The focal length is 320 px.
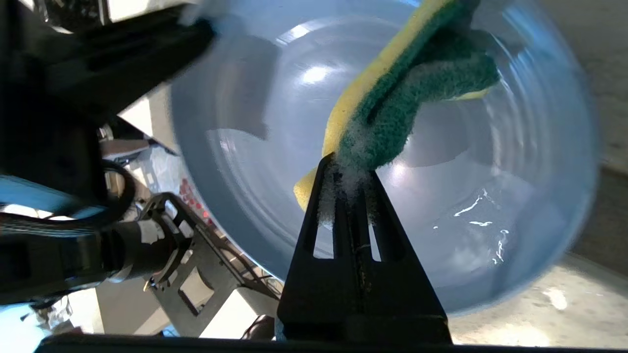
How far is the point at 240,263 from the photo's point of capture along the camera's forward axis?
1.532 ft

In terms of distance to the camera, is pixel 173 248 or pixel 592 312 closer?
pixel 592 312

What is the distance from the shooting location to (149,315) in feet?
4.792

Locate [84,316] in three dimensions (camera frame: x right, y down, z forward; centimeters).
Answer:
(-94.2, 57.4, 126.2)

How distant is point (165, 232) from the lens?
1.580ft

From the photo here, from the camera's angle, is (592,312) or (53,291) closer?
(592,312)

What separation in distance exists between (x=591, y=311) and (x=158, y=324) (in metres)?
1.727

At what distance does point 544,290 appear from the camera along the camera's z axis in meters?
0.190

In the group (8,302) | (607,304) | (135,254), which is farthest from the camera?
(135,254)

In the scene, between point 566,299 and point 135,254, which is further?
point 135,254

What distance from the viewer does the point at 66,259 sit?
1.166ft

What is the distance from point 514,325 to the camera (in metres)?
0.207

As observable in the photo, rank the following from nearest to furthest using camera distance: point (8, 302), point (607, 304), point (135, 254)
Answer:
point (607, 304), point (8, 302), point (135, 254)

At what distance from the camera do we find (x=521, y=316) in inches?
7.96

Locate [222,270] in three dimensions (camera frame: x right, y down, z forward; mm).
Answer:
(-137, 138, 459)

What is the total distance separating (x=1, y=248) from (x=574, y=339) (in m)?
0.495

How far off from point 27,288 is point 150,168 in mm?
2003

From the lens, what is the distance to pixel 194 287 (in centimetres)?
48.0

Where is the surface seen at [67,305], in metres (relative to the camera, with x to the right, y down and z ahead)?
(-1.037, 0.544, 1.299)

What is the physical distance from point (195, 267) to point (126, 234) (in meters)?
0.110

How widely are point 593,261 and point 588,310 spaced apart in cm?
2.9

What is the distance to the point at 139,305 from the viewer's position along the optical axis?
1.408m
